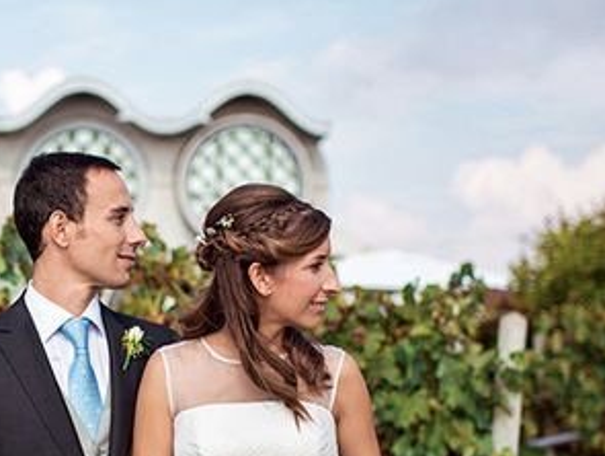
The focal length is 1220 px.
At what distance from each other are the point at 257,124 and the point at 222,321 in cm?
2584

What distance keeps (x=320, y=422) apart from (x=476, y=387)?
298cm

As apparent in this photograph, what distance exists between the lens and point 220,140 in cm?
2845

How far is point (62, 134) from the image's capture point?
90.9 feet

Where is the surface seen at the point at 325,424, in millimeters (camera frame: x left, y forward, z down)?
(-54, 2880, 463)

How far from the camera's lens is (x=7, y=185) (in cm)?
2761

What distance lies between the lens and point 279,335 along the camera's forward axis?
2.95 m

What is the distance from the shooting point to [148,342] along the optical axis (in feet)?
10.1

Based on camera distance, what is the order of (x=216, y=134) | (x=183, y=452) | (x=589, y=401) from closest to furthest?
(x=183, y=452)
(x=589, y=401)
(x=216, y=134)

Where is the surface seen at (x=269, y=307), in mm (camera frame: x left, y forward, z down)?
(77, 2881, 186)

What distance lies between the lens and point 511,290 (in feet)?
98.9

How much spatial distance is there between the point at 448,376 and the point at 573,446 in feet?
32.4

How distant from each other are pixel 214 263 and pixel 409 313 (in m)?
3.12

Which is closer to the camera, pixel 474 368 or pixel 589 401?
pixel 474 368

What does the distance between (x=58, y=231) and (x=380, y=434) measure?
328cm

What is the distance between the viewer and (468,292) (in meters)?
6.11

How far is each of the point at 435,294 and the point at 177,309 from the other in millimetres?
1252

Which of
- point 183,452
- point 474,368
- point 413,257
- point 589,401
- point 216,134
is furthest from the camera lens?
point 216,134

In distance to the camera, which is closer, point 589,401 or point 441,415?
point 441,415

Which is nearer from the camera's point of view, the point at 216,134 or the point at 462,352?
the point at 462,352

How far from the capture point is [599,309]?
12487 mm

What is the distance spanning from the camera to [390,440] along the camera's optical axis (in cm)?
590

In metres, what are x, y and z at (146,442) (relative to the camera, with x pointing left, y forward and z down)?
(0.36, 2.76, 0.49)
